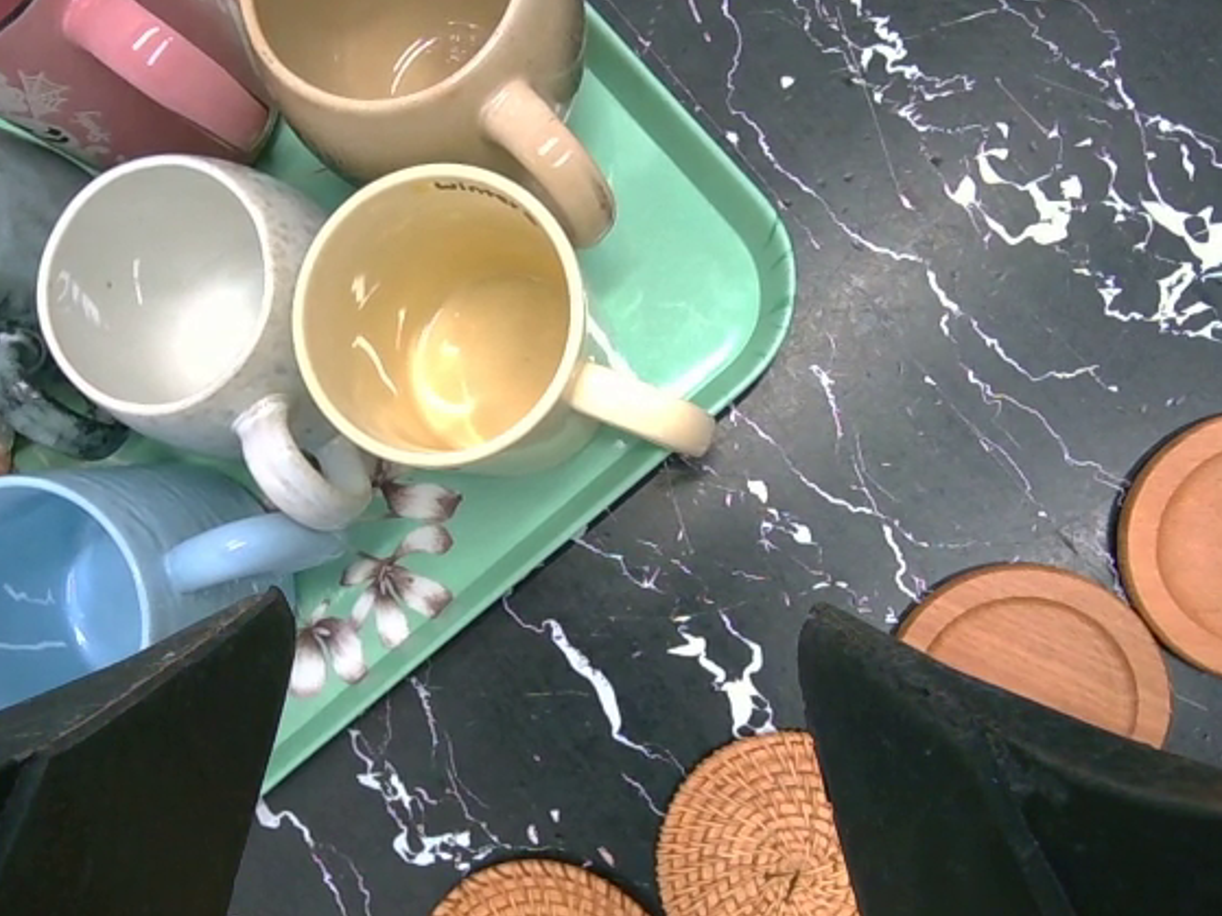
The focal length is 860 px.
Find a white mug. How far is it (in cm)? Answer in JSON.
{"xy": [169, 263], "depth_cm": 28.6}
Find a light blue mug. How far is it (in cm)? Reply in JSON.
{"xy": [38, 580], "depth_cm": 31.7}
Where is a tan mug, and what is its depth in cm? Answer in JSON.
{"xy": [394, 73], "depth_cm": 31.0}
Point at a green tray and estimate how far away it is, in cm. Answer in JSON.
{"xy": [689, 280], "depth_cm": 30.8}
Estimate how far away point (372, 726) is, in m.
0.336
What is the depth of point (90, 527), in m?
0.335
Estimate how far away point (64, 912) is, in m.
0.082
